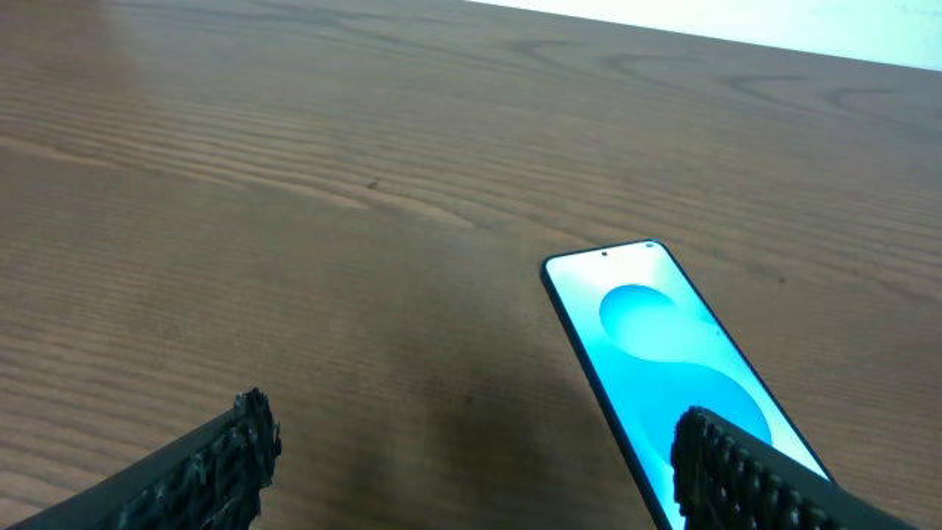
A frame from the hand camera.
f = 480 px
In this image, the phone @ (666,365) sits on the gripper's right.
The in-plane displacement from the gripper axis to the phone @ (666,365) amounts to 9cm to the right and 6cm down.
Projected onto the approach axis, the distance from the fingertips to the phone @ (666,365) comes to 11cm.
